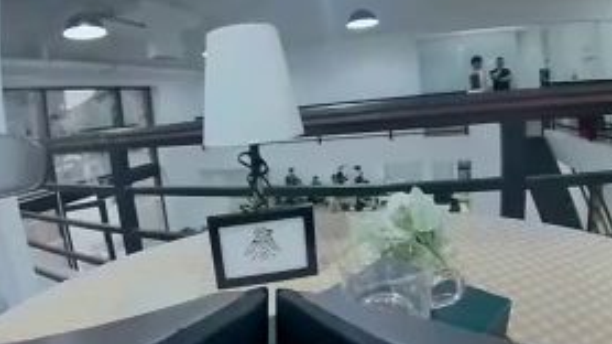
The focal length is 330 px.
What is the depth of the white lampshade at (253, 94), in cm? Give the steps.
Actual size ≈ 16.7 cm
Opposite edges: (253, 25), (253, 142)
Size in the image = 142 - 25 = 117 px
Distance from the camera = focal length · actual size / size in the image = 330 · 16.7 / 117 = 47.1 cm
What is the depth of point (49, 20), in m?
3.859
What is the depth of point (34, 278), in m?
1.418
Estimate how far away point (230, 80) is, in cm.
46.4
